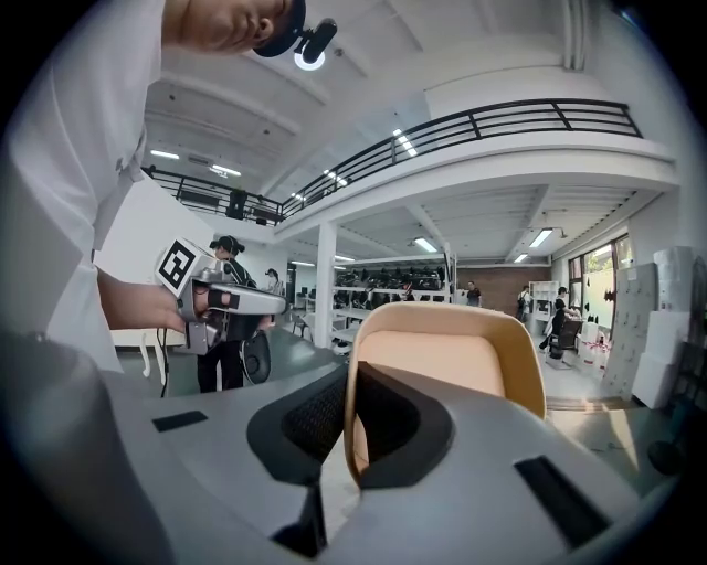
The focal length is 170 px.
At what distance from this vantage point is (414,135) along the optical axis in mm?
1993

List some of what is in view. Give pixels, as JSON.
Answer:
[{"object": "container", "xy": [452, 353]}]

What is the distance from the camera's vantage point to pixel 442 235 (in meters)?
3.669

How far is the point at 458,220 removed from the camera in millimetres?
2842

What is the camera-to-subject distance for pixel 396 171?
74.49 inches

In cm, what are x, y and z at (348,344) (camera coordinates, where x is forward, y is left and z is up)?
(278.1, 12.2, -109.2)

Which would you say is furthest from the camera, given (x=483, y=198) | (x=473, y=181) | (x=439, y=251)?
(x=439, y=251)

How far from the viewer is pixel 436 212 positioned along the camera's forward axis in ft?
8.972

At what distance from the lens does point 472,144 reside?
1.279m

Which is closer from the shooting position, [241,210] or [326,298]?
[326,298]

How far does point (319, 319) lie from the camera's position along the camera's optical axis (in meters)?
2.884

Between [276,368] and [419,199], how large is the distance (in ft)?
9.947

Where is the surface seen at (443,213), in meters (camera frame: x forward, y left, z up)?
(2.734, -1.618, 1.263)

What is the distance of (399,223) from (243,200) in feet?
12.618

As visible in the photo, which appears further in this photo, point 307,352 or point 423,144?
point 307,352

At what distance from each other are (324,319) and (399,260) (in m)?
1.626

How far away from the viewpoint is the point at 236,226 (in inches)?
138.94

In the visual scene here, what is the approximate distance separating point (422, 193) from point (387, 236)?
2335 mm
